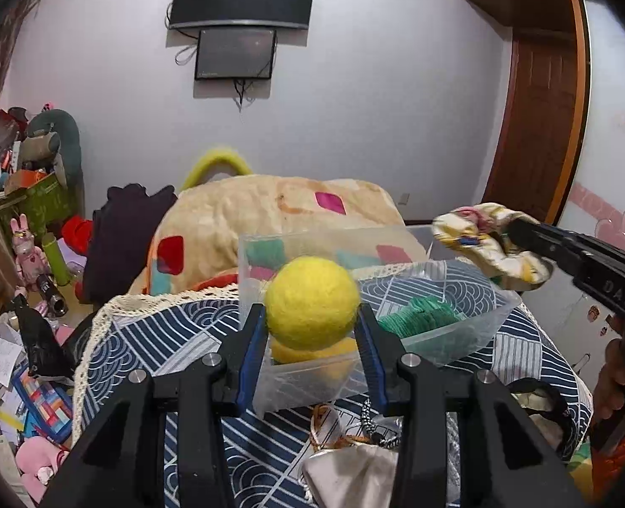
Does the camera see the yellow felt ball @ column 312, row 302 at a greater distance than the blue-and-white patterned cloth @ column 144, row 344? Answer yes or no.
no
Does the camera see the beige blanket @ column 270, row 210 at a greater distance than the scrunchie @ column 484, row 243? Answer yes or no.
yes
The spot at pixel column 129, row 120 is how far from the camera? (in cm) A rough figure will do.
about 100 cm
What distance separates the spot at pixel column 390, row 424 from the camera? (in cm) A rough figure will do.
about 16 cm
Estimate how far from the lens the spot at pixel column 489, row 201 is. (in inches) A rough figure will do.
about 74 in
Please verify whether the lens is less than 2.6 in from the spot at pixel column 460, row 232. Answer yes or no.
no
